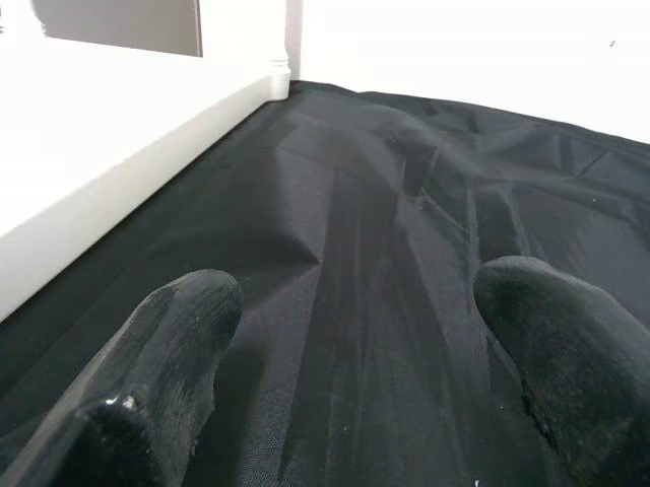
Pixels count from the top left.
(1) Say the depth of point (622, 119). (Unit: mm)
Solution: 479 millimetres or so.
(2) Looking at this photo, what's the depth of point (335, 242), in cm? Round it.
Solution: Approximately 19 centimetres.
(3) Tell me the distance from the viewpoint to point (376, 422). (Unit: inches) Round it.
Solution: That's 5 inches.
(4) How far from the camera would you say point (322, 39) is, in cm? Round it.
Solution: Looks like 51 centimetres.
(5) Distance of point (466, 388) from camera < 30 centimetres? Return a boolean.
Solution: True
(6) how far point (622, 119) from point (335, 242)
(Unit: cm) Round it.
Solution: That's roughly 47 centimetres.
